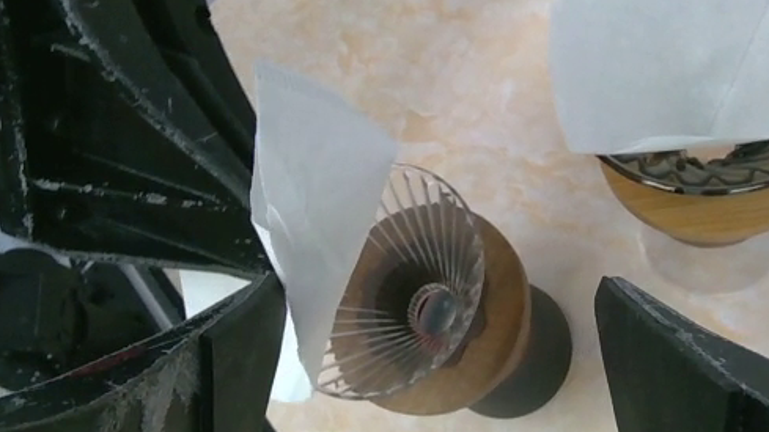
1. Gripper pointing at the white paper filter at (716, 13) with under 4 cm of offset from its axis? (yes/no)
No.
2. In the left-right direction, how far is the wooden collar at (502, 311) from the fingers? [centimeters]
right: 2.5
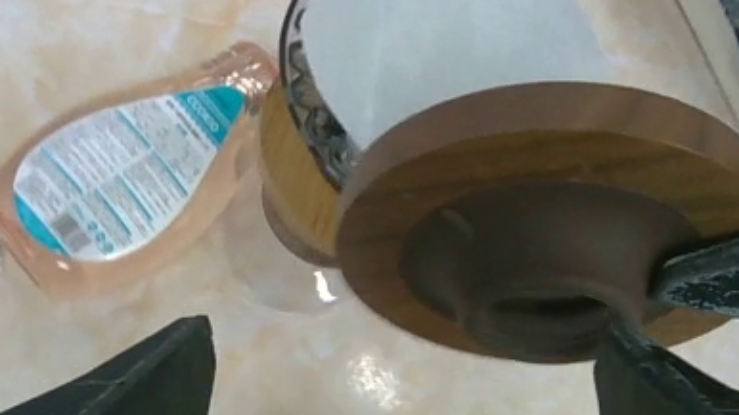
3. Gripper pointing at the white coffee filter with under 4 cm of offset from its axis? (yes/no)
Yes.
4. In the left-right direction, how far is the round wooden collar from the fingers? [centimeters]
right: 2.8
